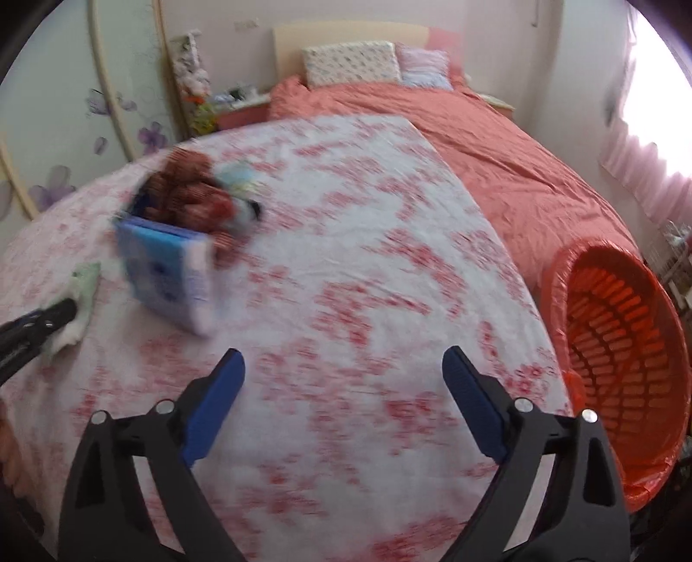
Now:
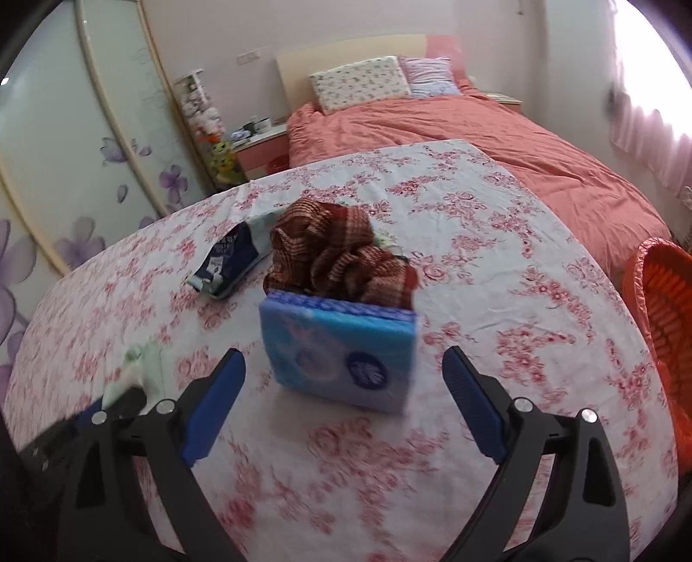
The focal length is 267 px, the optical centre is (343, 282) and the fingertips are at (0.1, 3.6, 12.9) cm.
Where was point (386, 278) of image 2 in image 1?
[193, 206]
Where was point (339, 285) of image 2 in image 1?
[173, 214]
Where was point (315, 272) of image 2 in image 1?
[161, 204]
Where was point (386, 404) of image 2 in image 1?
[184, 320]
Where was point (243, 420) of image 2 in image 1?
[110, 328]
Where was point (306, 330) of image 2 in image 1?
[133, 244]
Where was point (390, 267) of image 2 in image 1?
[207, 199]
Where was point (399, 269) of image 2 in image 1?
[212, 201]
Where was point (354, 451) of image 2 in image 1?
[161, 362]
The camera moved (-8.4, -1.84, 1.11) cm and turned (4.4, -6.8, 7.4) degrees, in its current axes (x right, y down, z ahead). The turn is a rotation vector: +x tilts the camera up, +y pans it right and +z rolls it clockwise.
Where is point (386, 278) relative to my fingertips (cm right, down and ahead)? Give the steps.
Same point in image 1: (193, 206)
Lens distortion: too large to triangulate
Depth ≈ 11.8 cm
Right of the camera = (x - centre x) · depth / focal length = (386 - 343) · 11.8 / 267 = 1.9 cm
Down from the camera = (y - centre y) · depth / focal length = (278 - 282) · 11.8 / 267 = -0.2 cm
Offset = (right, down, depth) - fingertips = (1.9, -0.2, 11.8) - (0.1, 3.6, 12.9) = (1.8, -3.8, -1.1) cm
If I closed now, would that point be between the fingertips? no
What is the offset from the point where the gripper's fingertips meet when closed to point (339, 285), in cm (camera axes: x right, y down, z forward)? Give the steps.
Same point in image 1: (173, 214)
Lens distortion: too large to triangulate
Depth ≈ 13.2 cm
Right of the camera = (x - centre x) · depth / focal length = (339 - 343) · 13.2 / 267 = -0.2 cm
Down from the camera = (y - centre y) · depth / focal length = (285 - 282) · 13.2 / 267 = 0.1 cm
Offset = (right, down, depth) - fingertips = (-0.2, 0.1, 13.2) - (0.1, 3.6, 12.9) = (-0.3, -3.5, 0.3) cm
If I closed now, would that point be between the fingertips? no
